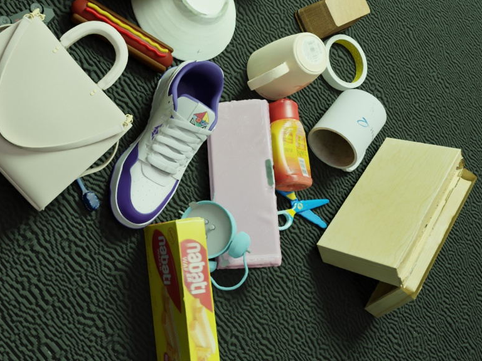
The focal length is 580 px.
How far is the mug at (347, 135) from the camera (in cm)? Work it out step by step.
Edge pixels: (370, 94), (324, 163)
Physical span ≈ 13.1 cm
Span in pixels = sqrt((370 - 324)^2 + (163 - 94)^2) = 83 px
Depth = focal length * physical span / span in pixels = 580 * 13.1 / 83 = 91.5 cm
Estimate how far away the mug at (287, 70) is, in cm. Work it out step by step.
Edge pixels: (247, 84), (324, 46)
Physical span ≈ 12.7 cm
Span in pixels = sqrt((324 - 247)^2 + (84 - 46)^2) = 86 px
Depth = focal length * physical span / span in pixels = 580 * 12.7 / 86 = 85.7 cm
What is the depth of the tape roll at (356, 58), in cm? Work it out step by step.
Edge pixels: (343, 34), (343, 91)
Physical span ≈ 9.6 cm
Span in pixels = 91 - 34 = 57 px
Depth = focal length * physical span / span in pixels = 580 * 9.6 / 57 = 97.7 cm
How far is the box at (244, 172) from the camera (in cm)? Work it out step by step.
Edge pixels: (236, 100), (250, 267)
Physical span ≈ 23.7 cm
Span in pixels = sqrt((250 - 236)^2 + (267 - 100)^2) = 168 px
Depth = focal length * physical span / span in pixels = 580 * 23.7 / 168 = 81.8 cm
